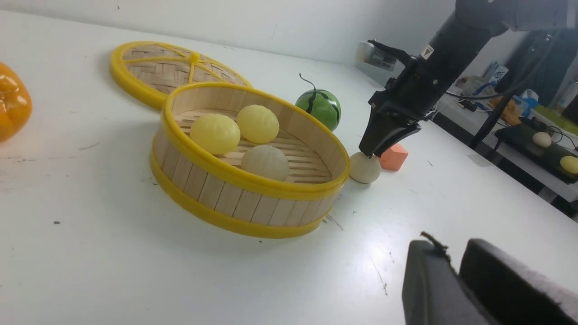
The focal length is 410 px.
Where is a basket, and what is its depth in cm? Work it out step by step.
Location: (255, 206)
Endpoints: (159, 126), (335, 197)
Apparent span = √((335 − 159)² + (197 − 126)²) = 190 px
Physical span ≈ 19.8 cm
Distance from the camera = focal length × physical span / apparent span = 410 × 19.8 / 190 = 42.7 cm
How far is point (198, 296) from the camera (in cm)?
33.0
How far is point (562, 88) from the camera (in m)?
1.78
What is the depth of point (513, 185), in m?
0.86
